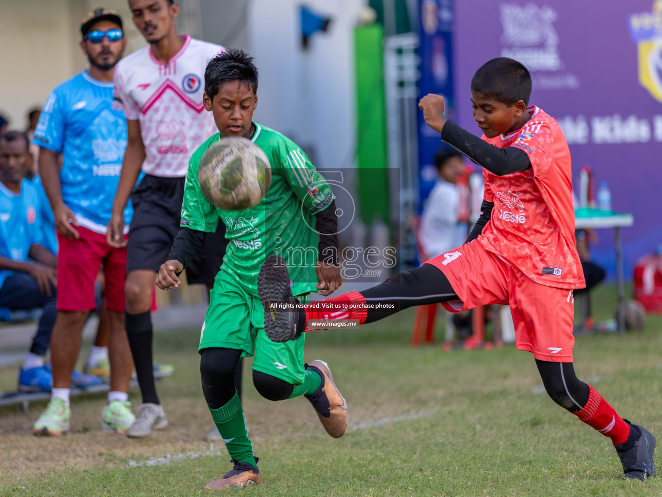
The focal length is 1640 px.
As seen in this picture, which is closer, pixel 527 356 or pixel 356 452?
pixel 356 452

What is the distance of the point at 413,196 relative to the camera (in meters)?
26.8

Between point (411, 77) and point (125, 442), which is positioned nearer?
point (125, 442)

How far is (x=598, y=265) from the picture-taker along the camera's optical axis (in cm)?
1640

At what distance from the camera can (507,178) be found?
24.3ft

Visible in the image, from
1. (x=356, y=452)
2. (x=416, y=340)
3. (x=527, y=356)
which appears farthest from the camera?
(x=416, y=340)

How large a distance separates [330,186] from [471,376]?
5768 mm

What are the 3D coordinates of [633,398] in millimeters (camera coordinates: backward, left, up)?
(-10499, -1935, -957)

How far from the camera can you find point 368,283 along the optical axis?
9.77 meters

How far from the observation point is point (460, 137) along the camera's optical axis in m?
6.66

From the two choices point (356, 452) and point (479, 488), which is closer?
point (479, 488)

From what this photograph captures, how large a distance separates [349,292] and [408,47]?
67.9 feet

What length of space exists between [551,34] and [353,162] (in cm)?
1351

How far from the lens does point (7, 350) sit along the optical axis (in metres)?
18.3

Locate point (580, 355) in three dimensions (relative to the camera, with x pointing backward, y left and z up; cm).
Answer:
(-1432, -218, -93)

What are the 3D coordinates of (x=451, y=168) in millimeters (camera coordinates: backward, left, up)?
(-18108, -1326, 880)

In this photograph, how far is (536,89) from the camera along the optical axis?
23.8m

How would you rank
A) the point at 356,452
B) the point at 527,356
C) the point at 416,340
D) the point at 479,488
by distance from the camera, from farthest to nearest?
the point at 416,340 > the point at 527,356 > the point at 356,452 > the point at 479,488

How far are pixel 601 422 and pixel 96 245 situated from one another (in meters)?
4.46

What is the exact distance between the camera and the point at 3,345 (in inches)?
730

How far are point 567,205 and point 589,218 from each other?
8826mm

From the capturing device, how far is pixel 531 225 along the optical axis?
7.29 metres

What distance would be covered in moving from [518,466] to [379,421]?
2.75 meters
